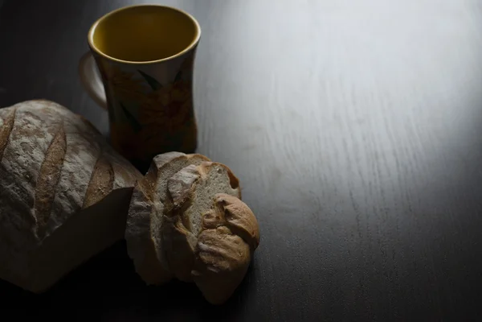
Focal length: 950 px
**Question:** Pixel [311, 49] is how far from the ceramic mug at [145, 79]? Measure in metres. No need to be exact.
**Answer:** 0.26 metres

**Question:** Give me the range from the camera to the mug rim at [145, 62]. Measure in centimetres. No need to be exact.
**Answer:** 68 centimetres

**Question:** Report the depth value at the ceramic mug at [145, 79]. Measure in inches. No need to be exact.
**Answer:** 27 inches

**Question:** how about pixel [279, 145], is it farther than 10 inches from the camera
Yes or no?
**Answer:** yes

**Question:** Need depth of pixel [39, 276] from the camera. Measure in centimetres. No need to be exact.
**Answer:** 67 centimetres

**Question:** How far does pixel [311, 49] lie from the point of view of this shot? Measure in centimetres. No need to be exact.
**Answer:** 90 centimetres

